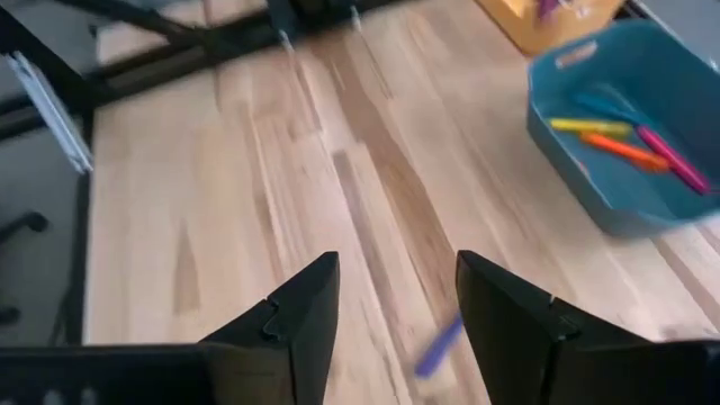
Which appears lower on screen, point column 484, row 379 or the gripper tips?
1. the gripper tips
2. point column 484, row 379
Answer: 2. point column 484, row 379
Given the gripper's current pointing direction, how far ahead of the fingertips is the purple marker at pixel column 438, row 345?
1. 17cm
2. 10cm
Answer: 1. 17cm
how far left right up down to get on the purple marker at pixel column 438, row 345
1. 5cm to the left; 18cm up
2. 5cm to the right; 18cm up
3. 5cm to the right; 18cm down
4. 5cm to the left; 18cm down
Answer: 3. 5cm to the right; 18cm down
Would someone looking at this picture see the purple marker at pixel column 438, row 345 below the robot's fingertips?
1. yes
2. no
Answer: 1. yes
